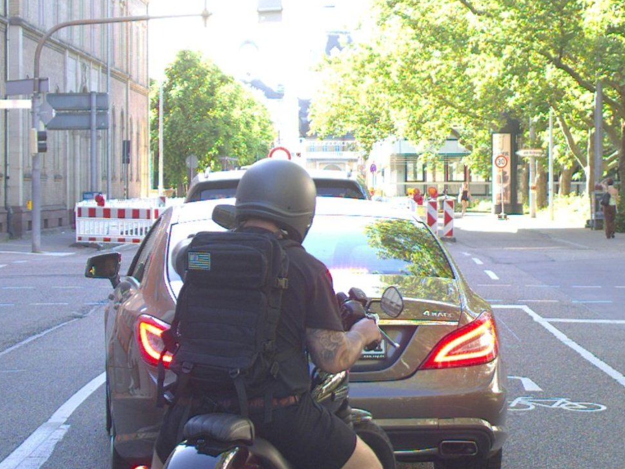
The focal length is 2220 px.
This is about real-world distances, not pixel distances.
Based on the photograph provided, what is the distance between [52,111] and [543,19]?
16287 mm

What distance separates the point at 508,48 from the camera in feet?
247

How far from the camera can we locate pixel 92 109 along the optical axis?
213 feet

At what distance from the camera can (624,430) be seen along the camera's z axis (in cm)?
1369

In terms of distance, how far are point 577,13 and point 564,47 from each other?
1.31 metres

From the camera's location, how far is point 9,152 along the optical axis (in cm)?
5779

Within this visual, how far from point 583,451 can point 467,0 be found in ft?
222

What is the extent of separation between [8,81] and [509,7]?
2050 cm

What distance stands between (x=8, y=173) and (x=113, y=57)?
2052 centimetres

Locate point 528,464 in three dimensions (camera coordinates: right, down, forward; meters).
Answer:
(1.17, 1.24, 12.00)

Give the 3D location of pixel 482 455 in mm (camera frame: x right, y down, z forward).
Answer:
(747, 963, 9755)

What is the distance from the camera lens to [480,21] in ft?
250

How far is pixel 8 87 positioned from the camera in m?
57.7

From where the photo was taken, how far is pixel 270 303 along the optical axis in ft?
22.5

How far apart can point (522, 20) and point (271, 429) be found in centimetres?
6399

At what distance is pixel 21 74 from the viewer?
59.9 m

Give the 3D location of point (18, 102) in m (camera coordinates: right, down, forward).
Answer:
(-6.88, -3.08, 52.13)

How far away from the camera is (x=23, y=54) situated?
2379 inches
